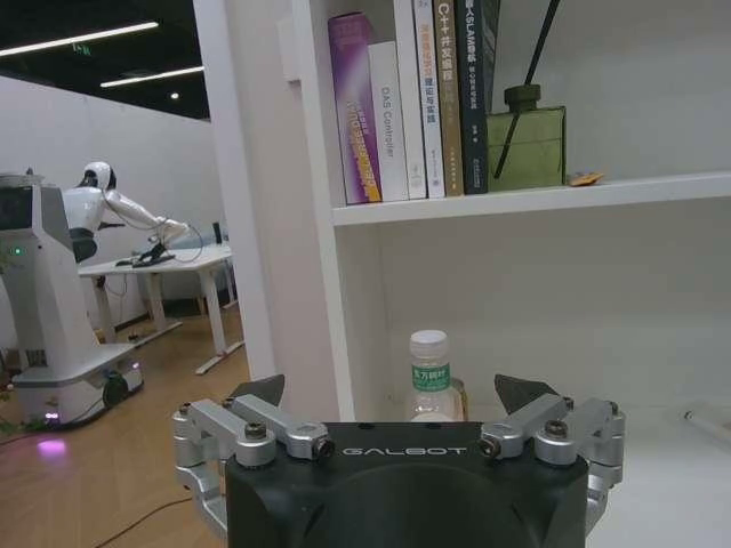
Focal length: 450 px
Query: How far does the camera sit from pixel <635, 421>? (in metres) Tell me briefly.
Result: The range from the camera to pixel <635, 421> is 0.64m.
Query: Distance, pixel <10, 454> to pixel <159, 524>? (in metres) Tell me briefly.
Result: Going straight from pixel <10, 454> to pixel <159, 524> covers 1.14m.
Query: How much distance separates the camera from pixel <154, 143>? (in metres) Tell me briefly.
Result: From the viewpoint of this photo, pixel <154, 143> is 4.59m away.
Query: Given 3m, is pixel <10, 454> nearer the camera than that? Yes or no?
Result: Yes.
